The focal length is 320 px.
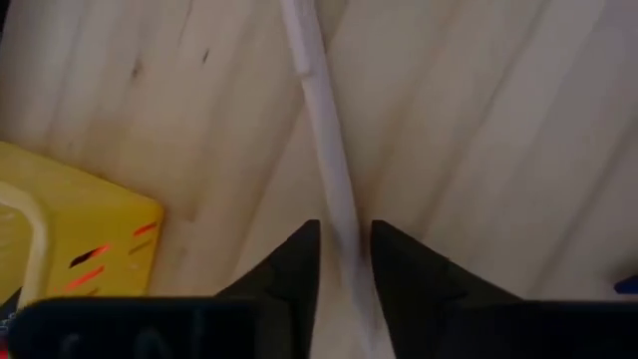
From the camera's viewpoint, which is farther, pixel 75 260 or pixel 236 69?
pixel 236 69

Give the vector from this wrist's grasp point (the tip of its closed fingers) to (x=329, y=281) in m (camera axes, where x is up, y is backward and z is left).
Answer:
(-0.016, -0.004, 0.007)

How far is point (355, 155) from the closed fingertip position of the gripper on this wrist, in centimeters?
2.8

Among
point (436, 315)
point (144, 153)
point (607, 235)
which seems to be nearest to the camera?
point (436, 315)

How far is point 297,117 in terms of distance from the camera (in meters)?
0.110

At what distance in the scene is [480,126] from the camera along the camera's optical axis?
3.91 inches

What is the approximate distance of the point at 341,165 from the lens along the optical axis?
0.108 meters

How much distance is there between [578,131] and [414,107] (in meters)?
0.048

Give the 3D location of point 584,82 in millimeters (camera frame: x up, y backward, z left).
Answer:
(29, -93, -77)

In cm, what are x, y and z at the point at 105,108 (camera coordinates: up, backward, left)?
(2.9, -12.3, 8.3)

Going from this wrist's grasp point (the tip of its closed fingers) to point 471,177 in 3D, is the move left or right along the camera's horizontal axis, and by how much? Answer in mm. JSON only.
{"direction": "right", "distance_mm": 37}

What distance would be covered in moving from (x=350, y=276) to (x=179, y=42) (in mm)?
103

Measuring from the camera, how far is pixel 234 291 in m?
0.061

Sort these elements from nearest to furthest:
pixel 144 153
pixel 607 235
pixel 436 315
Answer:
pixel 436 315
pixel 607 235
pixel 144 153

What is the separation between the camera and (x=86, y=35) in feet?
0.399

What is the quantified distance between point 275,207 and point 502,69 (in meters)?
0.085

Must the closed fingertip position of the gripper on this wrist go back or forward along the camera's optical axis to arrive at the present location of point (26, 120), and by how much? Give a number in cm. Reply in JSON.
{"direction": "forward", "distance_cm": 2.1}

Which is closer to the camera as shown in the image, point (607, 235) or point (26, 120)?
point (607, 235)

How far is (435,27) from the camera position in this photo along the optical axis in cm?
9.9

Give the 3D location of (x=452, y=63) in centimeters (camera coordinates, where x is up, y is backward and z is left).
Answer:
(3.7, -9.9, -4.0)

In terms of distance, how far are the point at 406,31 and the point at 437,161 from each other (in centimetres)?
4.2

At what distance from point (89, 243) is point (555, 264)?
13.3 centimetres

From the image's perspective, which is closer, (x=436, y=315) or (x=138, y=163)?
(x=436, y=315)

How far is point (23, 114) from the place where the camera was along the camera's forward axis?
5.15 inches

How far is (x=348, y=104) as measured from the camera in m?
0.106

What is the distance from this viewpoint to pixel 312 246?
0.276 feet
